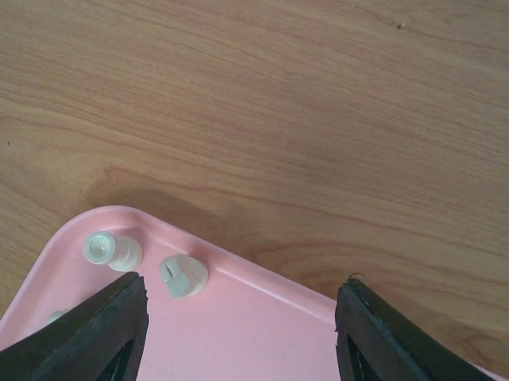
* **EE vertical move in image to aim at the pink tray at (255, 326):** Down.
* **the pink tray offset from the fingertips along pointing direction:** 1.3 inches.
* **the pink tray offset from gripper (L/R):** Right 0.2 inches.
